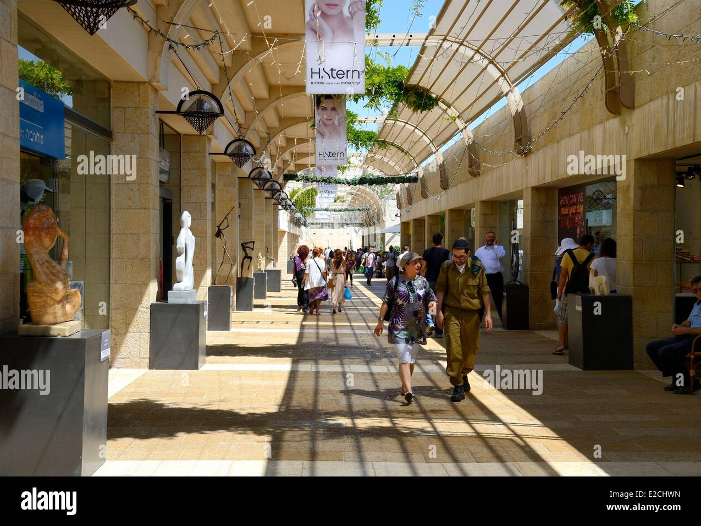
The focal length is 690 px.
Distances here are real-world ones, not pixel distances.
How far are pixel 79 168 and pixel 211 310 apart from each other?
526 centimetres

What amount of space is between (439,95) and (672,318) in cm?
1052

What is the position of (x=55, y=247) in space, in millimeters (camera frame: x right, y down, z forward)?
(-3166, -162, 7435)

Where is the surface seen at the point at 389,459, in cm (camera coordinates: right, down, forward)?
(29, 146, 514)

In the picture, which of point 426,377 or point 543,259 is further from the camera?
point 543,259

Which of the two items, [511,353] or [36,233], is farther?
[511,353]

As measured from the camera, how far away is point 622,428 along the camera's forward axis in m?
6.04

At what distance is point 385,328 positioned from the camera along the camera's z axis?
14.0m

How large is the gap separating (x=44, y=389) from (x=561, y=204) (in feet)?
36.6

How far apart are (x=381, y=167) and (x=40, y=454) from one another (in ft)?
103

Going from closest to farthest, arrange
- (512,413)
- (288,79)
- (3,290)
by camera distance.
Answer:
1. (3,290)
2. (512,413)
3. (288,79)

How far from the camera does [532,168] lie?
13459 mm

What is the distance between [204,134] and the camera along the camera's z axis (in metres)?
12.7

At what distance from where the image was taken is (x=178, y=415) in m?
6.40

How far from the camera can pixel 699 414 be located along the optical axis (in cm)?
660

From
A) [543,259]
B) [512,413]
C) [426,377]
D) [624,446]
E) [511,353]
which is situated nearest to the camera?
[624,446]

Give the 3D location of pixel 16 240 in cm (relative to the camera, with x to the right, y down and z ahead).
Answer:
(-232, -15, 480)

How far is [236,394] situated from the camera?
7415 mm

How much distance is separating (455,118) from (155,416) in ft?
44.1

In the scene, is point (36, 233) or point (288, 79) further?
point (288, 79)

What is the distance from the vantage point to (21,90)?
5.93 meters

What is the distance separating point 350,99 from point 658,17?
7910mm

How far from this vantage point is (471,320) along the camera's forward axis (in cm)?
723
